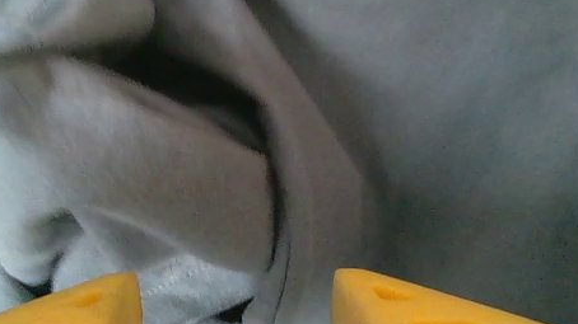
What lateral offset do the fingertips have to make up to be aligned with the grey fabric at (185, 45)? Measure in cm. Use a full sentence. The lateral shift required before the jaws line up with the grey fabric at (185, 45) is 1.5 centimetres left.
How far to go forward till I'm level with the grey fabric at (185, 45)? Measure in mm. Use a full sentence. The axial distance from the jaws to the grey fabric at (185, 45) is 78 millimetres.
